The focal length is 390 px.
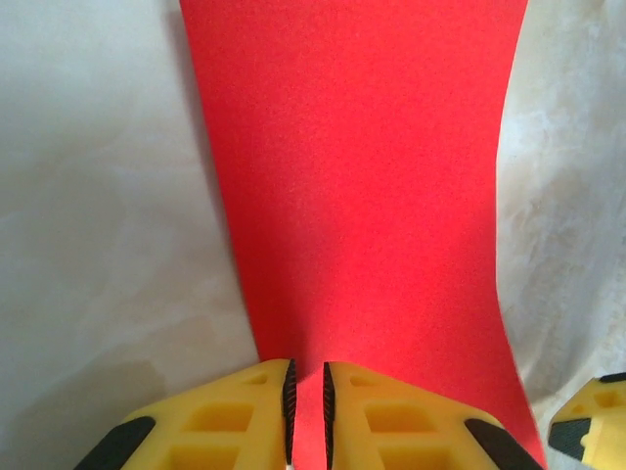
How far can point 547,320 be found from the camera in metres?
0.18

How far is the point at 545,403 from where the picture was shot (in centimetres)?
20.6

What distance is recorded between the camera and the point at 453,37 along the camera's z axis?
0.10m

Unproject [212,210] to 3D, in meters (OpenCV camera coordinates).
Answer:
(-0.018, -0.006, 0.076)

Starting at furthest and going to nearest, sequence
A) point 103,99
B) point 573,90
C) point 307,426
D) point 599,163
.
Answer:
point 599,163, point 573,90, point 307,426, point 103,99

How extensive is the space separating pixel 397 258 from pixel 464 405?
49 millimetres

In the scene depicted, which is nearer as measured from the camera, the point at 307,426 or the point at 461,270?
the point at 307,426

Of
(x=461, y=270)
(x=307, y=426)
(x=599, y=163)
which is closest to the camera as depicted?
(x=307, y=426)

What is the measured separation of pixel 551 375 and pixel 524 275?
8.1 centimetres

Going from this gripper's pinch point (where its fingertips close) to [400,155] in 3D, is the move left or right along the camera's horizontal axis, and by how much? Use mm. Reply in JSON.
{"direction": "right", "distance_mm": 24}

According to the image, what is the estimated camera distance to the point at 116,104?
0.06m

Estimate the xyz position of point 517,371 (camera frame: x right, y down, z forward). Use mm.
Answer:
(98, 62, 177)

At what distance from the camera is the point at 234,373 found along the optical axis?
0.08 metres

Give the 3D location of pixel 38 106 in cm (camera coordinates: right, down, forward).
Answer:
(-4.0, -2.0, 5.7)

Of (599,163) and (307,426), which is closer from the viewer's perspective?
(307,426)

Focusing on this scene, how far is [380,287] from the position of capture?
109mm

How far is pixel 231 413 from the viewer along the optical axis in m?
0.07

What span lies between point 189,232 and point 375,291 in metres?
0.06

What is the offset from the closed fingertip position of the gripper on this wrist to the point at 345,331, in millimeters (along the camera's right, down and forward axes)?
(10, -9, 10)

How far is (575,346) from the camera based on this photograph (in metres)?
0.22

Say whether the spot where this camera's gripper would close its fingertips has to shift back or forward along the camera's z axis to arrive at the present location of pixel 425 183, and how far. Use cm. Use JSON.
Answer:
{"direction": "forward", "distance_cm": 1.7}

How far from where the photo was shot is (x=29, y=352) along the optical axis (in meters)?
0.06

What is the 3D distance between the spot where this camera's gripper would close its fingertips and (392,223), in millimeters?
46

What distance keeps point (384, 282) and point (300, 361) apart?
0.03m

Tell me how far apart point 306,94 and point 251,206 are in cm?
2.7

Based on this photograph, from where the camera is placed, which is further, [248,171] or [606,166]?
[606,166]

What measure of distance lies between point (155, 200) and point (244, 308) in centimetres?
3.0
